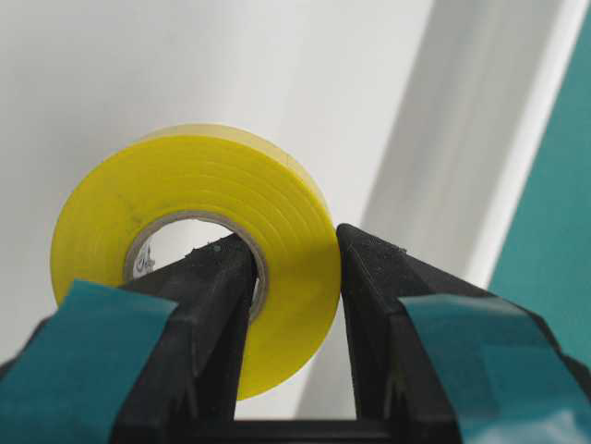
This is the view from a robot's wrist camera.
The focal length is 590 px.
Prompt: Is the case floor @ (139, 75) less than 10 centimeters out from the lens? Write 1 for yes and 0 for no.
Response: 0

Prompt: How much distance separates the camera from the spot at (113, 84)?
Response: 22.0 centimeters

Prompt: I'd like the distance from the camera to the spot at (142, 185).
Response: 13.4 centimeters

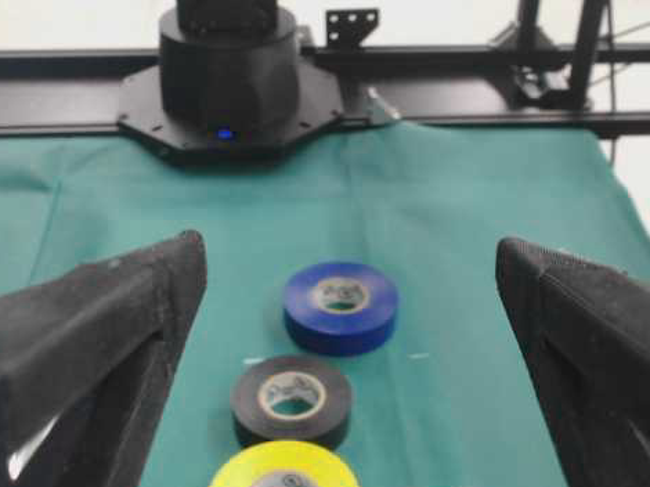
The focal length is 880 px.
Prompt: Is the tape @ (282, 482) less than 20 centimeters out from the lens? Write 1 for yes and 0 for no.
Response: 0

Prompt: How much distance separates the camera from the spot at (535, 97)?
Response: 88.7 centimeters

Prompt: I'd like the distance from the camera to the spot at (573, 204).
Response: 72.3 centimeters

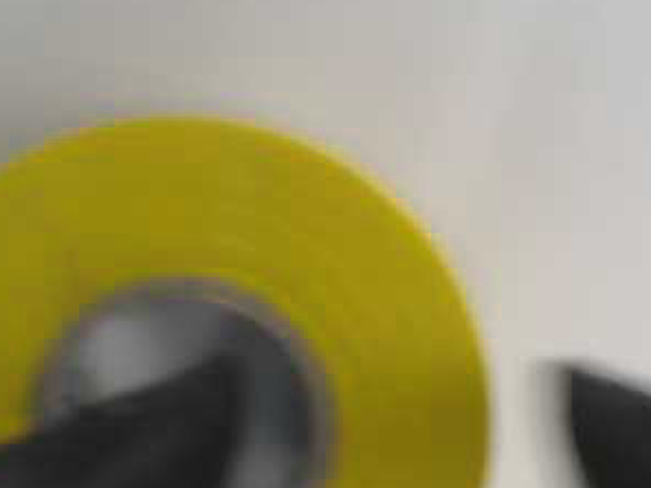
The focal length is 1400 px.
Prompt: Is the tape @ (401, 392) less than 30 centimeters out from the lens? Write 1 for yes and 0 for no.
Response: 1

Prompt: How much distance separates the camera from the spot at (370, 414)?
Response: 16.7 centimeters

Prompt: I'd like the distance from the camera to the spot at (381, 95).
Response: 17.9 centimeters

